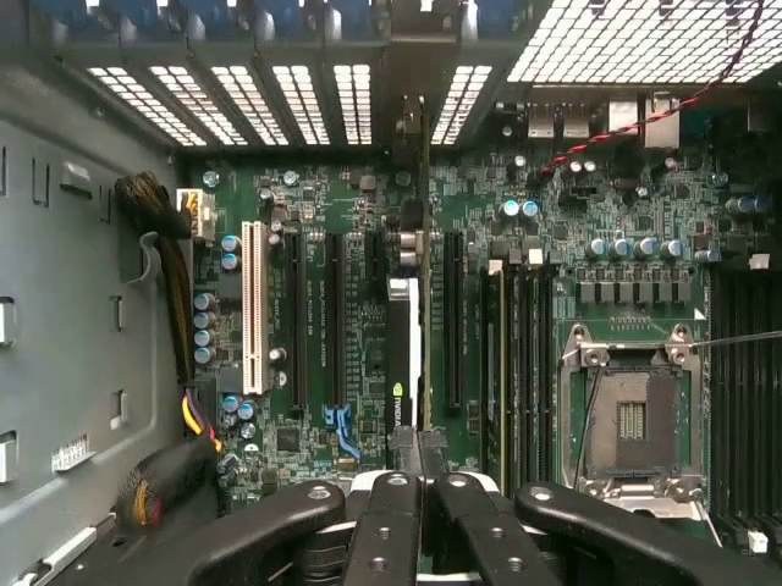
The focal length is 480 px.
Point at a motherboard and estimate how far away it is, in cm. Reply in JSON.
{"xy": [517, 310], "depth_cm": 25.1}
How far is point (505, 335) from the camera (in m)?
0.246
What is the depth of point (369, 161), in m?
0.253
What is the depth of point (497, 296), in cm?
23.4
